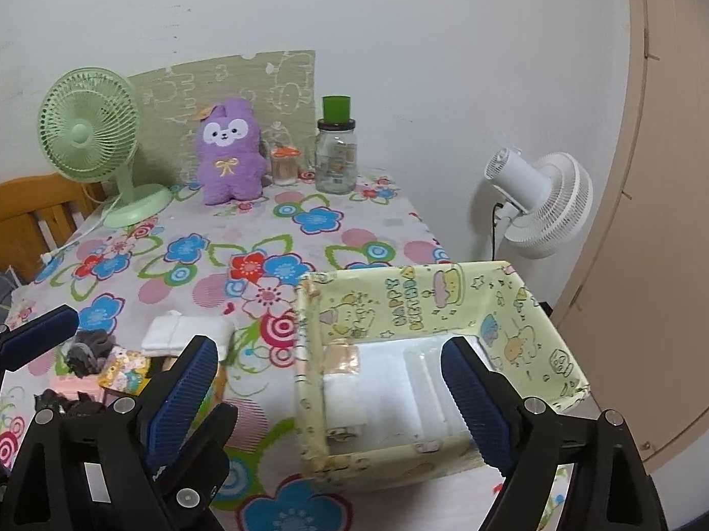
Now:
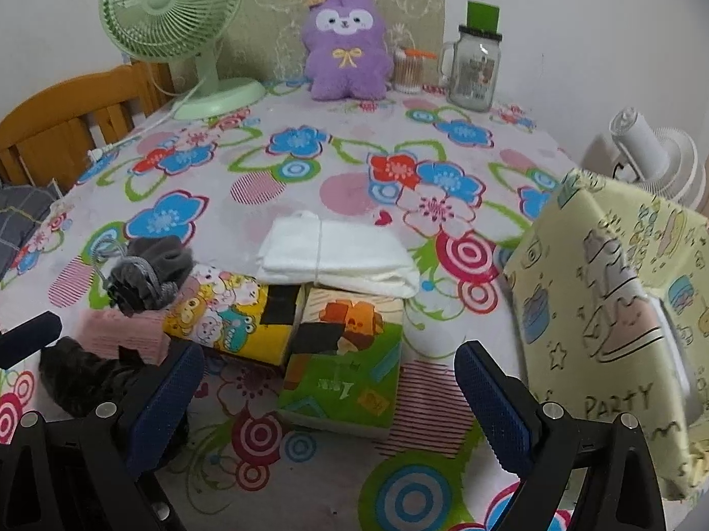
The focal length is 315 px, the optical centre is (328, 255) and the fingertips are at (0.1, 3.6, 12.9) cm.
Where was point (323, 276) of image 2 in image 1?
[174, 351]
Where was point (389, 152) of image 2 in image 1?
[248, 251]
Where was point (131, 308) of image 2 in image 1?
[81, 373]
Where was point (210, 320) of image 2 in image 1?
[121, 377]
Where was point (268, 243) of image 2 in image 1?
[147, 333]
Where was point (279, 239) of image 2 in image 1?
[152, 331]
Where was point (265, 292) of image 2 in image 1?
[148, 361]
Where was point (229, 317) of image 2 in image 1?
[130, 375]
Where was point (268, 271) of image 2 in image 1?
[146, 350]
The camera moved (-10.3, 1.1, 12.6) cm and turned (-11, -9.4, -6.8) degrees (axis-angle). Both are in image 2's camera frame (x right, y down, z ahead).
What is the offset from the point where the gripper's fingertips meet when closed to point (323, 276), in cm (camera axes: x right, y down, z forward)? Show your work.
Match in image 1: (174, 351)
Lens distortion: too large to triangulate
Depth: about 16.1 cm
Right of the camera = (x - centre x) * depth / focal length = (323 - 328) * 16.1 / 315 = -0.3 cm
Down from the camera = (y - centre y) * depth / focal length = (276 - 255) * 16.1 / 315 = 1.1 cm
From the fingertips = (right, down, depth) - fingertips = (-0.3, 1.1, 16.1) - (0.1, 3.6, 12.9) = (-0.4, -2.5, 3.2) cm
Is that point where the fingertips would close? no
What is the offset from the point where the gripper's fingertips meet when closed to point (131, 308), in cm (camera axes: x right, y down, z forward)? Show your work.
Match in image 1: (81, 373)
Lens distortion: too large to triangulate
Depth: about 17.1 cm
Right of the camera: about -12.6 cm
Down from the camera: about 3.4 cm
From the fingertips = (right, down, depth) - fingertips = (-12.6, 3.4, 17.1) - (0.1, 3.6, 12.9) = (-12.7, -0.2, 4.2) cm
Is that point where the fingertips would close? no
